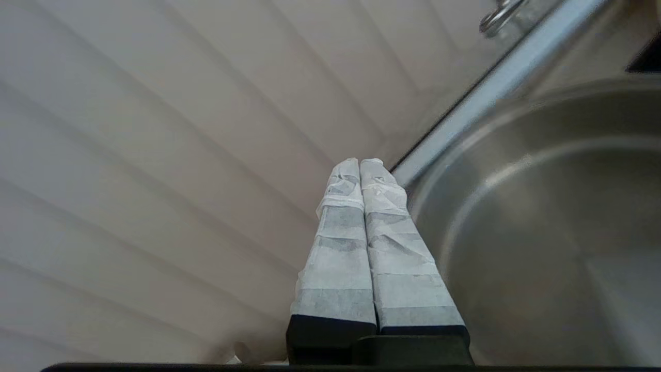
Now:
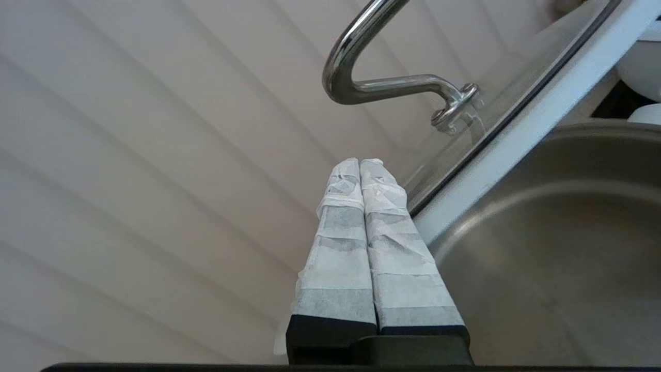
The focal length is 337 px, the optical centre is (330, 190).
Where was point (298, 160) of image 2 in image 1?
[330, 107]
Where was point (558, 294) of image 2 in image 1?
[590, 246]
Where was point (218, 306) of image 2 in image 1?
[246, 254]
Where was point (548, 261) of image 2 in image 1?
[581, 214]
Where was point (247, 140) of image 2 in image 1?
[279, 84]
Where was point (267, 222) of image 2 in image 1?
[295, 172]
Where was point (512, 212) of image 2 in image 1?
[547, 166]
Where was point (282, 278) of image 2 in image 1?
[307, 227]
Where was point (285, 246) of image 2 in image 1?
[312, 196]
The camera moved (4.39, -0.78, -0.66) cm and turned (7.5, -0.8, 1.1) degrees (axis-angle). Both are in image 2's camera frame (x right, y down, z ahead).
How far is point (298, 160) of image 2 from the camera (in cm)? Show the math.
In image 1: (330, 107)
Lens distortion: small
Without the rotation = (330, 107) rotated by (-7.5, 0.8, -1.1) degrees = (334, 153)
Shift in x = 334 - 298 = 36 px
Pixels from centre = 334 - 330 = 4 px
Depth = (focal length * move right - pixels from centre * move ahead) / shift = (337 * 4.39 - 4 * (-0.66)) / 36 = (1479.43 - (-2.64)) / 36 = 1482.07 / 36 = 41.2 cm
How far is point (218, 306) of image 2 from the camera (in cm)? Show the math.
In image 1: (246, 254)
Lens distortion: small
Without the rotation = (246, 254) rotated by (-7.5, 0.8, -1.1) degrees = (250, 302)
Shift in x = 250 - 218 = 32 px
Pixels from centre = 250 - 330 = -80 px
Depth = (focal length * move right - pixels from centre * move ahead) / shift = (337 * 4.39 - (-80) * (-0.66)) / 32 = (1479.43 - 52.8) / 32 = 1426.63 / 32 = 44.6 cm
